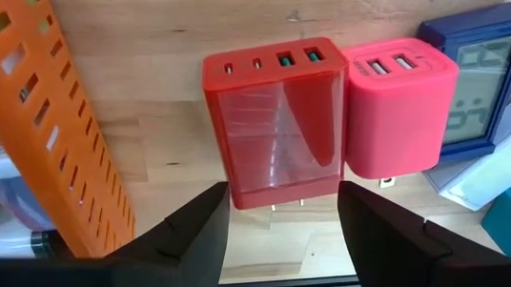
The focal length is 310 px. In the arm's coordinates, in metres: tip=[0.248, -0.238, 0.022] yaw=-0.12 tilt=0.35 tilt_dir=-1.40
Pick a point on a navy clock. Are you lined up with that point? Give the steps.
Navy clock: pixel (482, 35)
Where the gripper would land: (284, 182)
Offset right in the picture ≈ 0.067 m
Offset up in the picture ≈ 0.046 m
Picture right, in the arm's axes = (cos(yaw), sin(yaw)) = (cos(-0.12), sin(-0.12)) = (0.993, -0.120)
Picture up, in the arm's axes = (-sin(yaw), cos(yaw)) = (0.120, 0.993)
Move = offset right × picture right + offset up × picture up = 0.067 × (0.993, -0.120) + 0.046 × (0.120, 0.993) = (0.072, 0.038) m
New position = tip + move = (0.248, -0.238) + (0.072, 0.038) = (0.320, -0.200) m
Length of the move = √(0.072² + 0.038²) = 0.081 m
Lined up (within 0.02 m)? 0.081 ≥ 0.02, so no
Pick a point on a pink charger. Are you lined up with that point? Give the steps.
Pink charger: pixel (402, 73)
Where the gripper would land: (284, 182)
Offset right in the picture ≈ 0.035 m
Offset up in the picture ≈ 0.041 m
Picture right, in the arm's axes = (cos(yaw), sin(yaw)) = (cos(-0.12), sin(-0.12)) = (0.993, -0.120)
Picture up, in the arm's axes = (-sin(yaw), cos(yaw)) = (0.120, 0.993)
Move = offset right × picture right + offset up × picture up = 0.035 × (0.993, -0.120) + 0.041 × (0.120, 0.993) = (0.040, 0.037) m
New position = tip + move = (0.248, -0.238) + (0.040, 0.037) = (0.288, -0.201) m
Length of the move = √(0.040² + 0.037²) = 0.054 m
Lined up (within 0.02 m)? 0.054 ≥ 0.02, so no
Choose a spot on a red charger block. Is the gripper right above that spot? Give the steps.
Red charger block: pixel (273, 84)
Where the gripper would land: (284, 182)
Offset right in the picture ≈ -0.005 m
Offset up in the picture ≈ 0.039 m
Picture right, in the arm's axes = (cos(yaw), sin(yaw)) = (cos(-0.12), sin(-0.12)) = (0.993, -0.120)
Picture up, in the arm's axes = (-sin(yaw), cos(yaw)) = (0.120, 0.993)
Move = offset right × picture right + offset up × picture up = -0.005 × (0.993, -0.120) + 0.039 × (0.120, 0.993) = (0.000, 0.039) m
New position = tip + move = (0.248, -0.238) + (0.000, 0.039) = (0.248, -0.199) m
Length of the move = √(0.000² + 0.039²) = 0.039 m
Lined up (within 0.02 m)? 0.039 ≥ 0.02, so no
